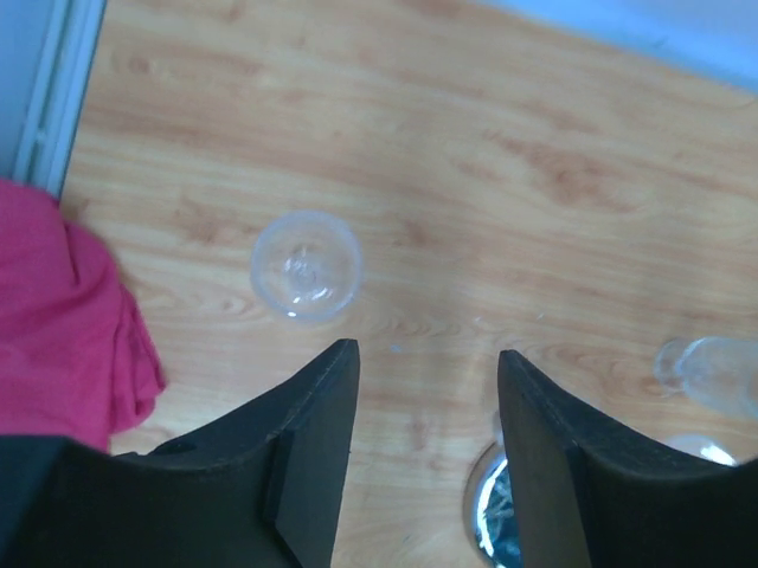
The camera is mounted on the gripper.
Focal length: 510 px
Is the gripper more to the left than the pink cloth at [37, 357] is? -> No.
What's the remaining forward stroke to the pink cloth in cm? Round it. -> About 10 cm.
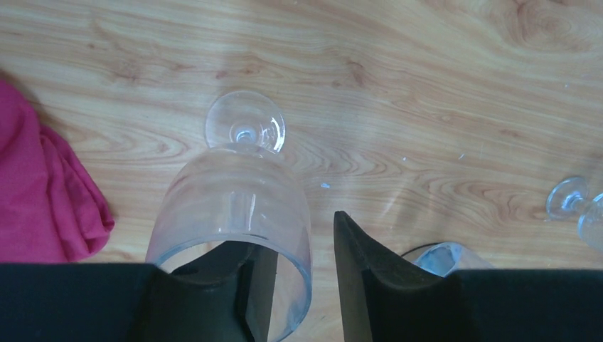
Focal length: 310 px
Is the gripper more to the left than the pink cloth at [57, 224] is? -> No.
What's the remaining forward stroke to the pink cloth in cm? Round it. -> About 4 cm.
